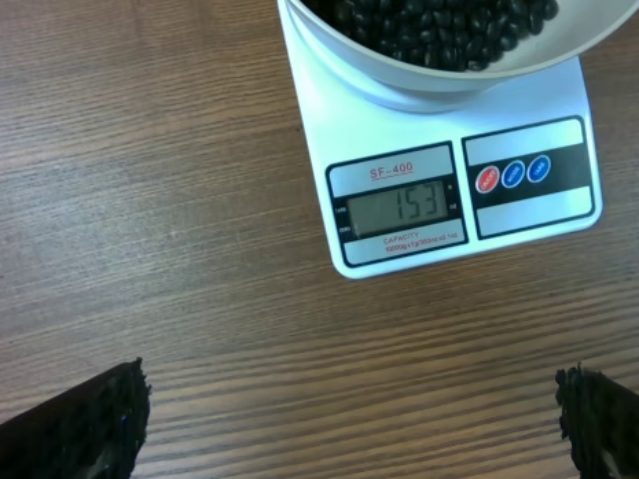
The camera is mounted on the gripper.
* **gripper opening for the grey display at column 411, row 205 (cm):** 2
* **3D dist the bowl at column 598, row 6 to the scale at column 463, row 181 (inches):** 4
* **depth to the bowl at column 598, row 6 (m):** 0.18
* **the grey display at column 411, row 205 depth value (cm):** 24
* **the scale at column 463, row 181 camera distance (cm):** 24
